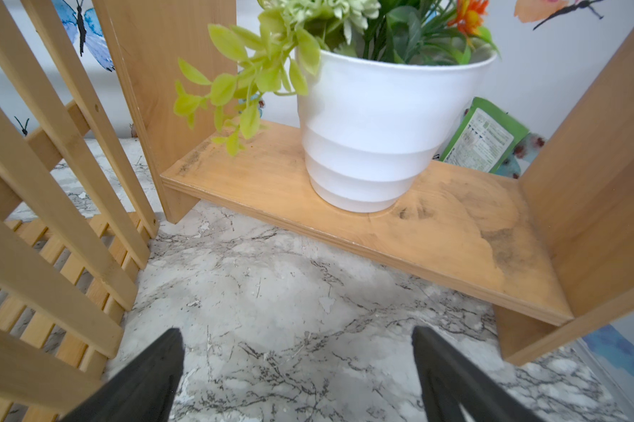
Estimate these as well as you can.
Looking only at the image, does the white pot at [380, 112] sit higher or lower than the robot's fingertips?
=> Higher.
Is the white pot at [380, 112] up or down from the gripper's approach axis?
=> Up.
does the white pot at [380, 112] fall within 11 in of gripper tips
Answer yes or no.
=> Yes.
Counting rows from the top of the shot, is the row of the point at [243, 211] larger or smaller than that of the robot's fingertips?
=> Smaller.
